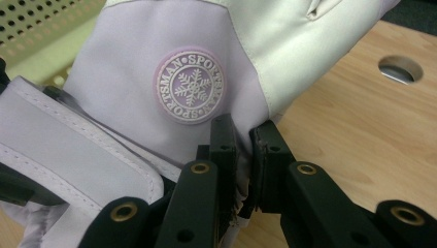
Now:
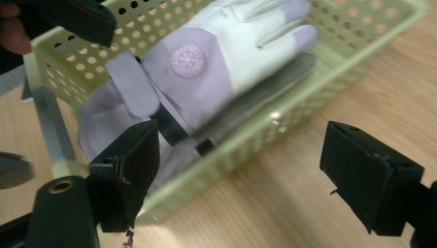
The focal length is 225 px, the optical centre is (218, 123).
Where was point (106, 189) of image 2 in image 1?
on the gripper
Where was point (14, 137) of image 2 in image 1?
out of view
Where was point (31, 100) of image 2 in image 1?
out of view
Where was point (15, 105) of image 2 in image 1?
out of view
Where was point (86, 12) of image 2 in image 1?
out of view
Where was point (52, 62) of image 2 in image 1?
out of view
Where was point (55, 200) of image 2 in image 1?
on the gripper
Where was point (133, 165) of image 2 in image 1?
on the gripper
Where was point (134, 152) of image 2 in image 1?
on the gripper
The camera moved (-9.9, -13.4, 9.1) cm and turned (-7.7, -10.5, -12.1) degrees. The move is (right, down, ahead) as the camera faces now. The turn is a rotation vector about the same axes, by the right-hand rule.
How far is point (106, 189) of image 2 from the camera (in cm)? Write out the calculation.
In image 1: it moves with the camera, so can't triangulate
Estimated depth ≈ 6.4 cm
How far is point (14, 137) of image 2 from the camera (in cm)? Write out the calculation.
In image 1: out of view, so can't triangulate
Estimated depth ≈ 27.1 cm
